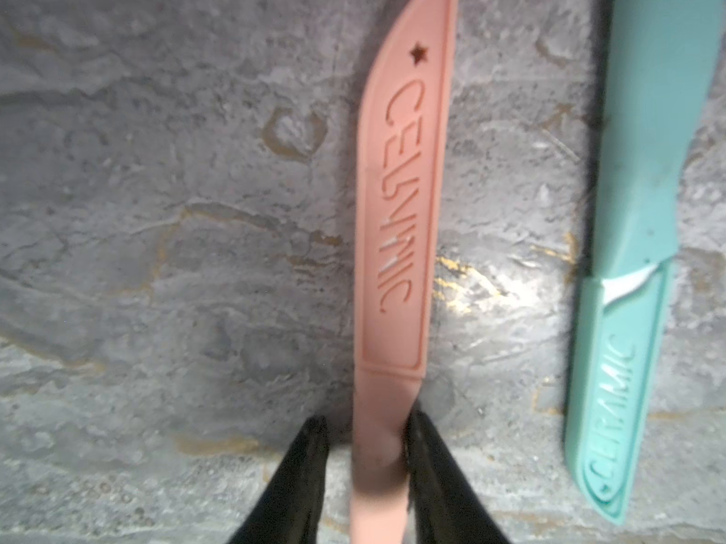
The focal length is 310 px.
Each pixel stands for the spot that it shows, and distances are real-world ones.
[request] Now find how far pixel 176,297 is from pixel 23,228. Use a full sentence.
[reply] The actual distance between pixel 23,228 and pixel 176,297 is close to 0.036 m.
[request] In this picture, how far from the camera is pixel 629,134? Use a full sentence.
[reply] The camera sees pixel 629,134 at a depth of 0.062 m.
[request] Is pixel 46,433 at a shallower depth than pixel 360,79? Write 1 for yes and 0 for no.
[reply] 0
